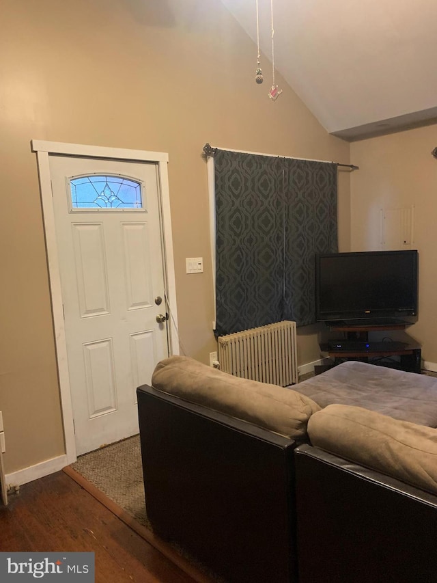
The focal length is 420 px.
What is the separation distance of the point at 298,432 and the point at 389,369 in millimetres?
1714

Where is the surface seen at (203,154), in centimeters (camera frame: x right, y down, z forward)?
(-13, -111, 341)

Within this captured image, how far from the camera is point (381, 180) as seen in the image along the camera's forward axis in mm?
4512

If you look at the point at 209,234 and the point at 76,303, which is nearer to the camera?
the point at 76,303

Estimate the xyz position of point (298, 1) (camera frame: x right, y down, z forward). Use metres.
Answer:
(0.62, -2.25, 3.25)

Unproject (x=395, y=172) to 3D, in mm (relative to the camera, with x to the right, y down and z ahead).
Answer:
(1853, -1248, 4395)

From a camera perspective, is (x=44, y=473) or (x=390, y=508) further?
(x=44, y=473)

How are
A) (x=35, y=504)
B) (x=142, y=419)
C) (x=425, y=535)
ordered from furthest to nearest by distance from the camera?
(x=35, y=504) → (x=142, y=419) → (x=425, y=535)

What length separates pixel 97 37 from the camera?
109 inches

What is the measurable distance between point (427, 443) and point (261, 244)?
2.79m

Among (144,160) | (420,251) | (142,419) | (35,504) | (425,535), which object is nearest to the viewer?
(425,535)

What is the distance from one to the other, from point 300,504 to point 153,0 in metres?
3.33

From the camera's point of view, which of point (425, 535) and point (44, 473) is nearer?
point (425, 535)

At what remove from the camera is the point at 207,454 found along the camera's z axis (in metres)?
1.66

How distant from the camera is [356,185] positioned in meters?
4.73

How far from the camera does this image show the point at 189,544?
6.06 ft

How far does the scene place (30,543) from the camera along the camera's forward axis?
2.06 meters

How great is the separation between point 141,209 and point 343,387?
6.14 ft

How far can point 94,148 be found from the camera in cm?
280

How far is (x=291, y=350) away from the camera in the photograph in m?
4.07

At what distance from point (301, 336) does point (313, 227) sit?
3.73 ft

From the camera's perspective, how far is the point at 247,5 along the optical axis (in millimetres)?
3430

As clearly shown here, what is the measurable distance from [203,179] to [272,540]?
2.68m
